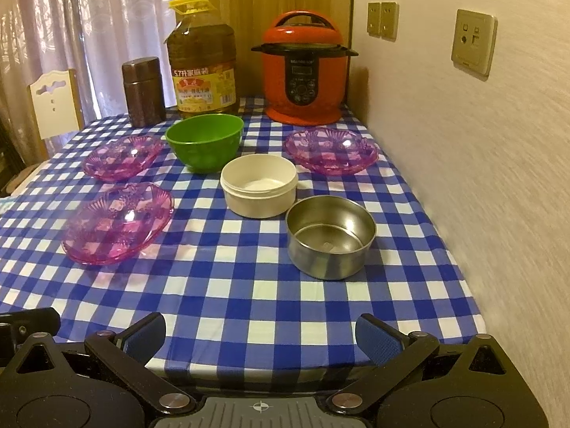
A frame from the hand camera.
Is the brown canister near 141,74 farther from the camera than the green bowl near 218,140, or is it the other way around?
The brown canister, I'd say.
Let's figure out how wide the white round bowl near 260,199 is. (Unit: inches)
4.2 in, roughly.
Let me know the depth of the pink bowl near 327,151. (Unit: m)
That's 0.564 m.
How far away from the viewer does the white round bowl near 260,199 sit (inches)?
The white round bowl near 260,199 sits about 15.7 in away.
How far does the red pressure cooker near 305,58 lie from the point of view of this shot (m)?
Roughly 0.540 m from the viewpoint.
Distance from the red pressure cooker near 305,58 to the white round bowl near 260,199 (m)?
Roughly 0.381 m.
